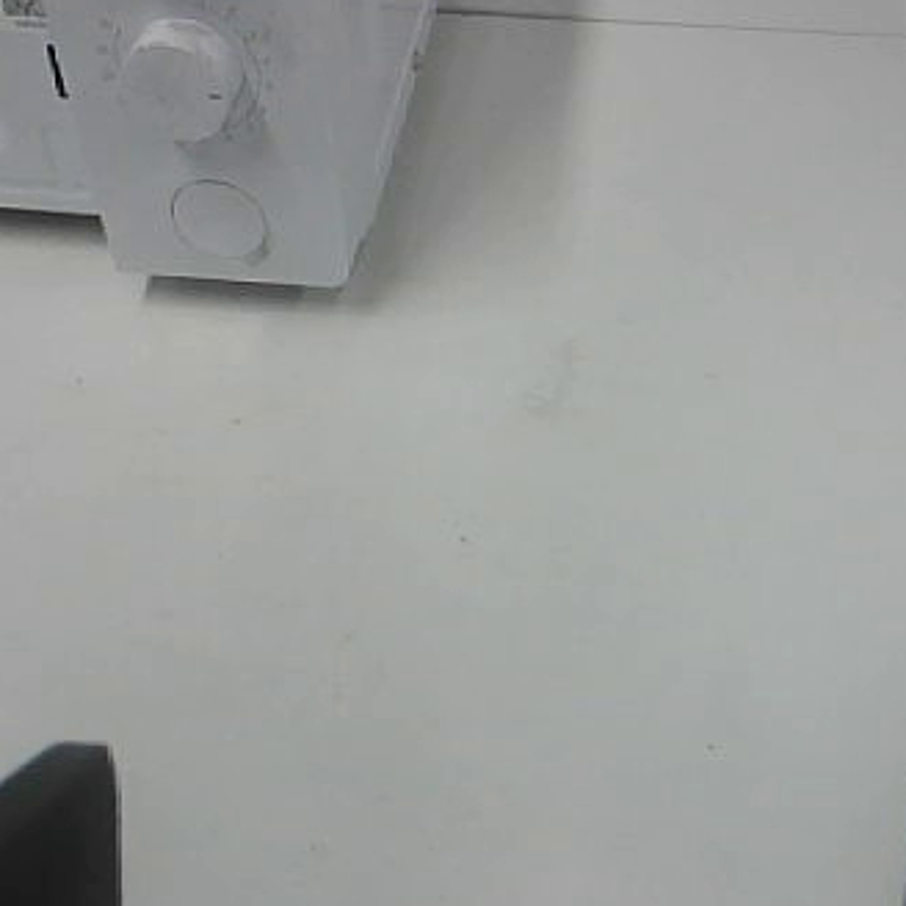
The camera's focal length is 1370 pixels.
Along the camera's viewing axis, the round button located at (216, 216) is 51.1 centimeters out.
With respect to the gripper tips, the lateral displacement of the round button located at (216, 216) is 10.6 centimeters left.
